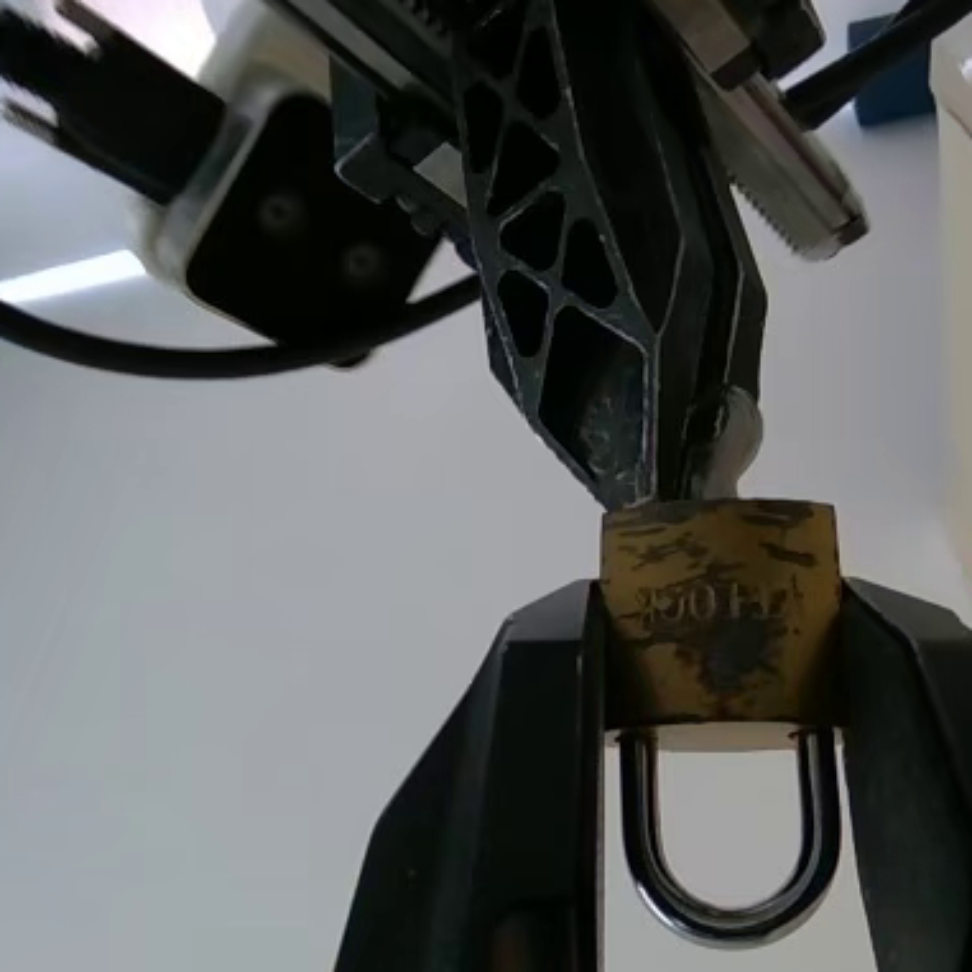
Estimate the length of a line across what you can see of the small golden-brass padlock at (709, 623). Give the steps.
Real size ≈ 2.1 cm
Edge pixels: (613, 623), (835, 623)
Size in pixels = 835 - 613 = 222 px
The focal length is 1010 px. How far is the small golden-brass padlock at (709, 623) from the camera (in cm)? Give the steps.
Distance = focal length · real size / size in pixels = 1010 · 2.1 / 222 = 9.6 cm
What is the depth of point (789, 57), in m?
0.12
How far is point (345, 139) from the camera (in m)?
0.14
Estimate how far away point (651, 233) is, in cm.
10.2
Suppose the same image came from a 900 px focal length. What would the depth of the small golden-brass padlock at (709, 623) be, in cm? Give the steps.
Distance = focal length · real size / size in pixels = 900 · 2.1 / 222 = 8.5 cm
